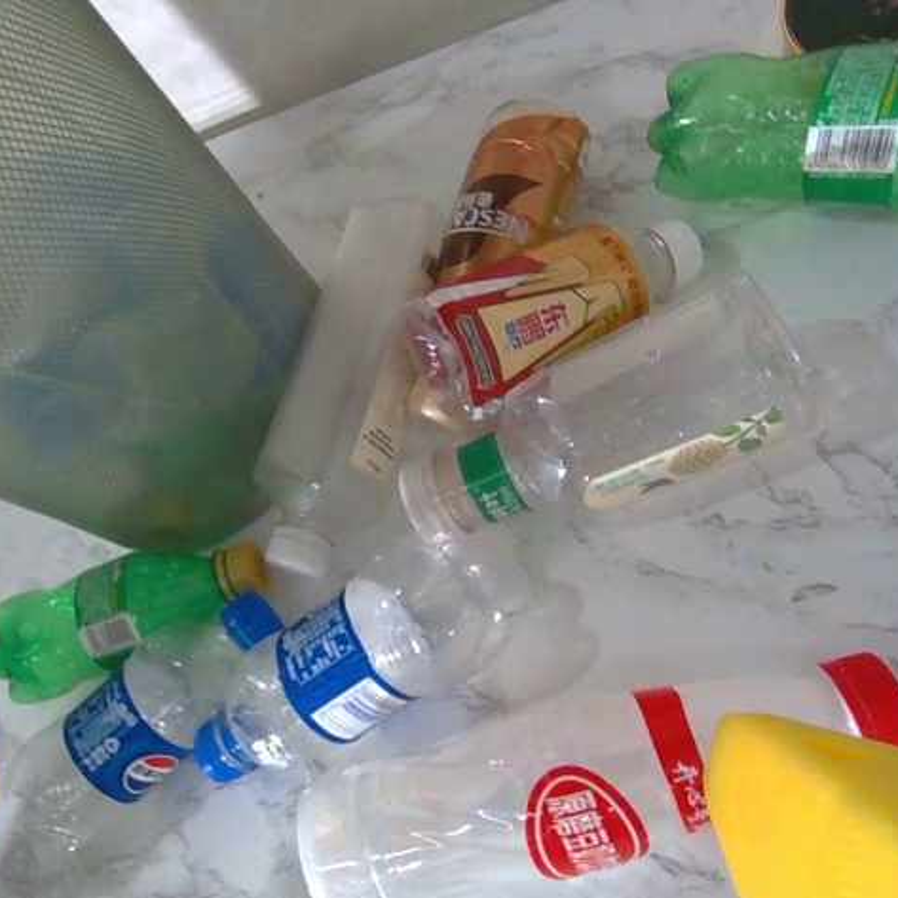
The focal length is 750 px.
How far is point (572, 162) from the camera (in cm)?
36.6
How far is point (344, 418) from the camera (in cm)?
36.5
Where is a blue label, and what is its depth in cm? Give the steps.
Pixel: (114, 748)
Endpoints: (84, 700), (153, 783)
Apparent size = sqrt((153 - 84)**2 + (783 - 700)**2) = 108 px
True size ~ 5.3 cm
Distance = focal length * true size / apparent size = 750 * 5.3 / 108 = 36.8 cm
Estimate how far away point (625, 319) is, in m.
0.32
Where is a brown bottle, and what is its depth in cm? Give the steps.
Pixel: (524, 171)
Endpoints: (464, 183), (560, 219)
Apparent size = sqrt((560 - 464)**2 + (219 - 183)**2) = 103 px
True size ~ 5.1 cm
Distance = focal length * true size / apparent size = 750 * 5.1 / 103 = 37.1 cm
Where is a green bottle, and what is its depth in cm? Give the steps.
Pixel: (61, 636)
Endpoints: (103, 565), (135, 646)
Apparent size = sqrt((135 - 103)**2 + (646 - 565)**2) = 87 px
True size ~ 4.8 cm
Distance = focal length * true size / apparent size = 750 * 4.8 / 87 = 41.4 cm
